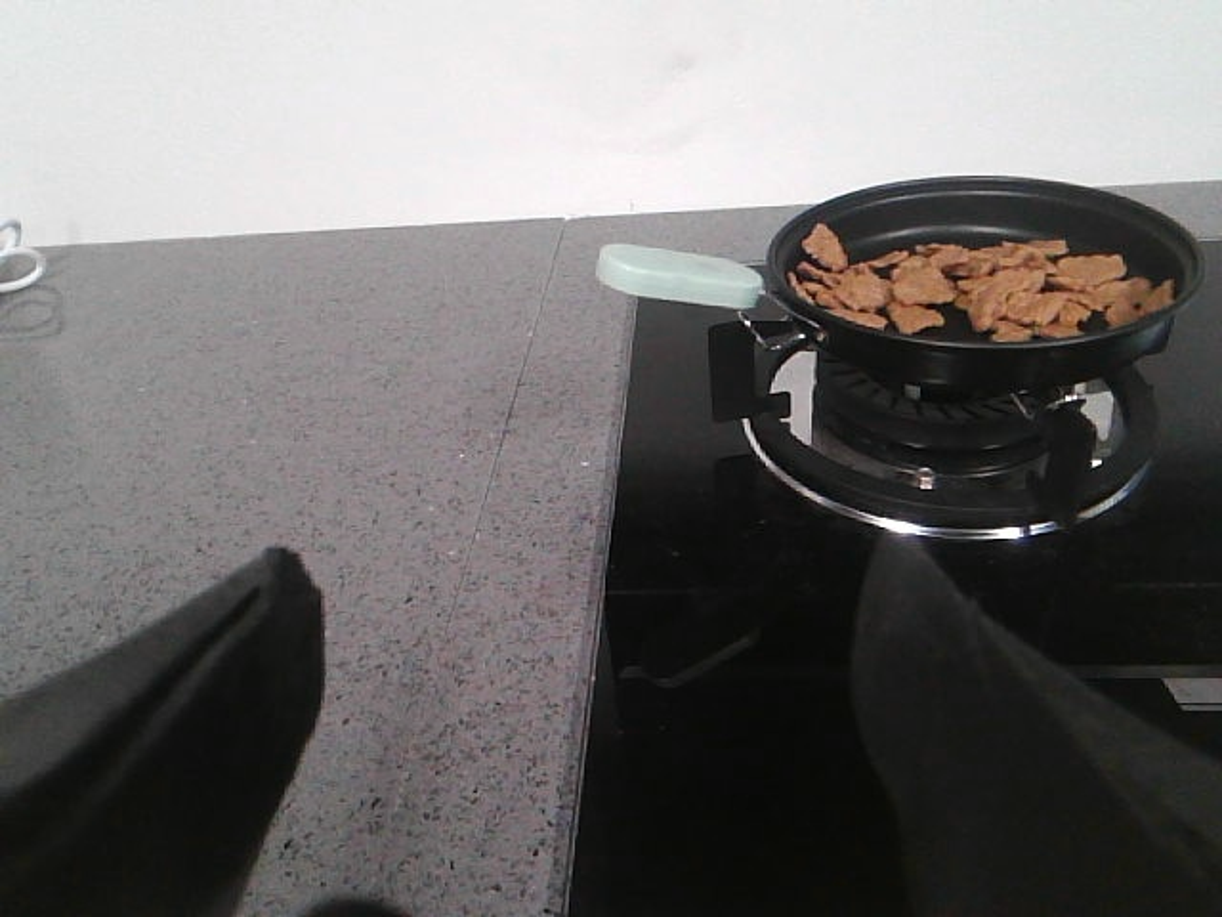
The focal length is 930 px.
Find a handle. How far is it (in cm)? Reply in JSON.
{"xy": [646, 272], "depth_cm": 33.4}
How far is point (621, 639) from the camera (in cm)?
34.5
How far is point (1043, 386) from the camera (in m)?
0.332
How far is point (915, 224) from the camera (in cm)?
45.6
